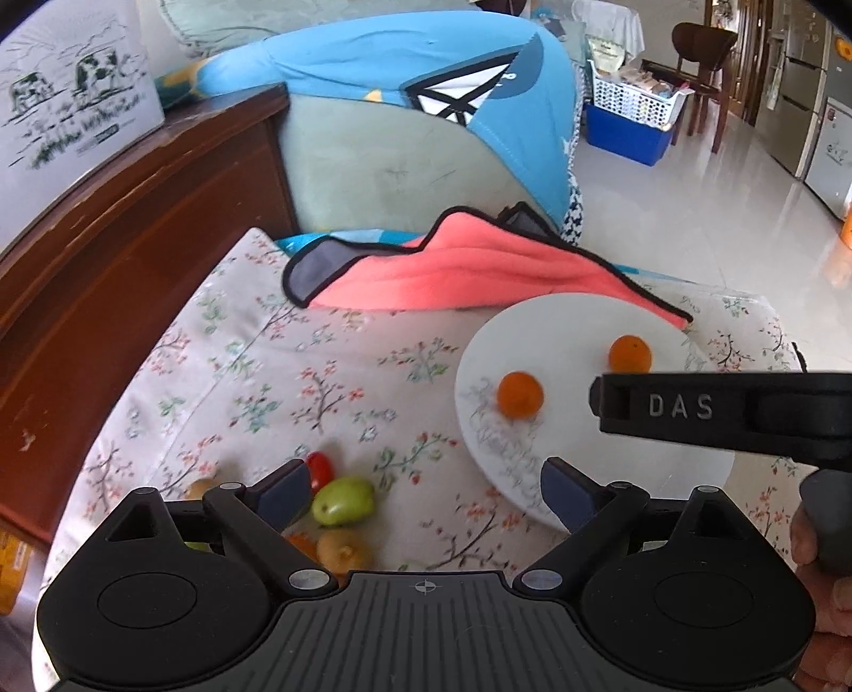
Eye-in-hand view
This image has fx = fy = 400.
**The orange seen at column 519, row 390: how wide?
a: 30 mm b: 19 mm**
a: 30 mm

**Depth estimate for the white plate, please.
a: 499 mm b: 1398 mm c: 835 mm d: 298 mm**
d: 298 mm

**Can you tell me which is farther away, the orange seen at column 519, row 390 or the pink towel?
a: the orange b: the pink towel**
b: the pink towel

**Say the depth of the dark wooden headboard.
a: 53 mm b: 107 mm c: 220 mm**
c: 220 mm

